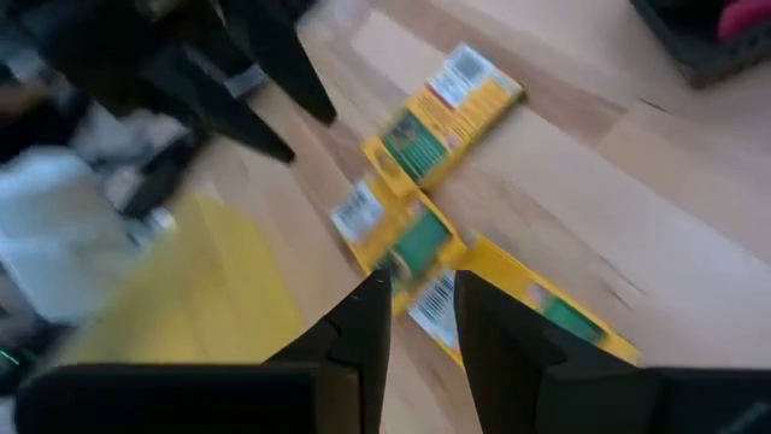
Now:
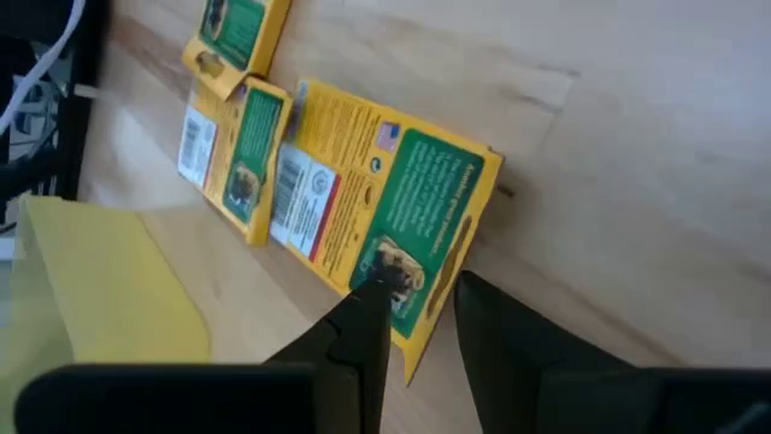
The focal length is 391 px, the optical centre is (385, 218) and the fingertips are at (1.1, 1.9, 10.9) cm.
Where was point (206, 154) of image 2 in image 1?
[366, 225]
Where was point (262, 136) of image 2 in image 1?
[425, 246]
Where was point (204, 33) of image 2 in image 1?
[388, 140]
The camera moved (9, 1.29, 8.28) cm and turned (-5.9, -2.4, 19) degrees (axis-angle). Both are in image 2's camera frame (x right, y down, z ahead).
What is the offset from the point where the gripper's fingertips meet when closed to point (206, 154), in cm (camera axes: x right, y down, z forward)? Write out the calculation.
Same point in image 1: (366, 225)
Lens distortion: small
Without the rotation = (366, 225) rotated by (5.9, 2.4, -19) degrees = (379, 189)
Shift in x = 379 - 206 = 173 px
Pixels from centre = 379 - 385 = -6 px
Depth = (focal length * move right - pixels from centre * move ahead) / shift = (391 * 9 - (-6) * 8.28) / 173 = (3519 - (-49.68)) / 173 = 3568.68 / 173 = 20.6 cm
Right of the camera = (x - centre x) * depth / focal length = (206 - 385) * 20.6 / 391 = -9.4 cm
Down from the camera = (y - centre y) * depth / focal length = (154 - 218) * 20.6 / 391 = -3.4 cm
Offset = (right, down, depth) - fingertips = (-9.4, -3.4, 20.6) - (1.1, 1.9, 10.9) = (-10.5, -5.3, 9.7) cm
Would the fingertips close on that exact spot? no
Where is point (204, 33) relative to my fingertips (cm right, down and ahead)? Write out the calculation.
Same point in image 1: (388, 140)
Lens distortion: small
Without the rotation = (388, 140) rotated by (5.9, 2.4, -19) degrees = (371, 99)
Shift in x = 371 - 204 = 167 px
Pixels from centre = 371 - 385 = -14 px
Depth = (focal length * move right - pixels from centre * move ahead) / shift = (391 * 9 - (-14) * 8.28) / 167 = (3519 - (-115.92)) / 167 = 3634.92 / 167 = 21.8 cm
Right of the camera = (x - centre x) * depth / focal length = (204 - 385) * 21.8 / 391 = -10.1 cm
Down from the camera = (y - centre y) * depth / focal length = (33 - 218) * 21.8 / 391 = -10.3 cm
Offset = (right, down, depth) - fingertips = (-10.1, -10.3, 21.8) - (1.1, 1.9, 10.9) = (-11.2, -12.2, 10.9) cm
Would the fingertips close on that exact spot? no
